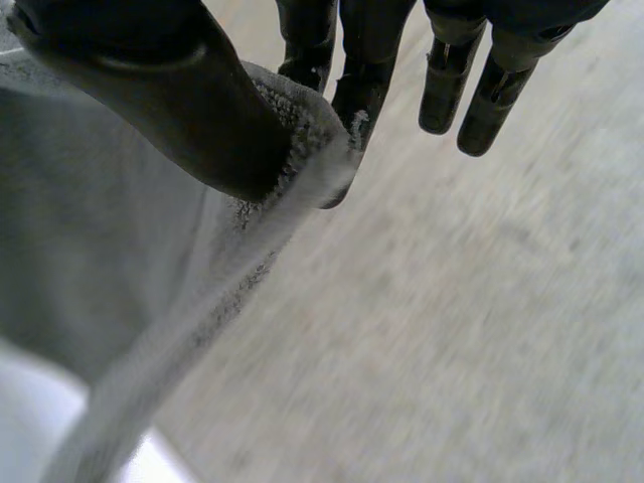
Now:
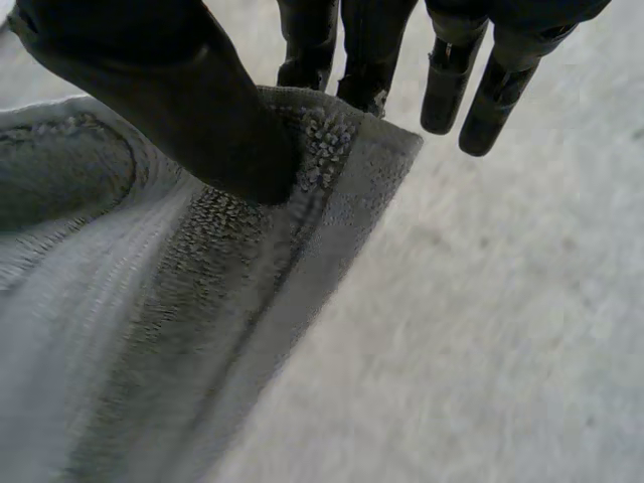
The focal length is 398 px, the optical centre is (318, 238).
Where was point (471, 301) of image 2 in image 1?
[554, 302]
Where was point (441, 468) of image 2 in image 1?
[506, 463]
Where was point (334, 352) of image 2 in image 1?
[408, 336]
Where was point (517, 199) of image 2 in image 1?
[616, 204]
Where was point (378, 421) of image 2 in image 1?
[446, 408]
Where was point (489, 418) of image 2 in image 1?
[563, 421]
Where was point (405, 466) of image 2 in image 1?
[469, 455]
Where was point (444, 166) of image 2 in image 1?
[538, 164]
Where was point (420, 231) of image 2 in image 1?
[506, 227]
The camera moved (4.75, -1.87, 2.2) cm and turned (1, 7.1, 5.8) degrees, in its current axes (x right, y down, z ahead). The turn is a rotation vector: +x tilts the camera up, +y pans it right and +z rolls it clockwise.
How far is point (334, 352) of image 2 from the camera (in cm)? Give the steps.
Same point in image 1: (408, 336)
Lens distortion: small
With the camera's turn undone = (408, 336) rotated by (-1, -7.1, -5.8) degrees = (367, 334)
Shift in x = 367 - 334 = 33 px
Pixels from centre = 367 - 318 = 49 px
Depth = (focal length * move right - pixels from centre * move ahead) / shift = (398 * 4.75 - 49 * 2.2) / 33 = (1890.5 - 107.8) / 33 = 1782.7 / 33 = 54.0 cm
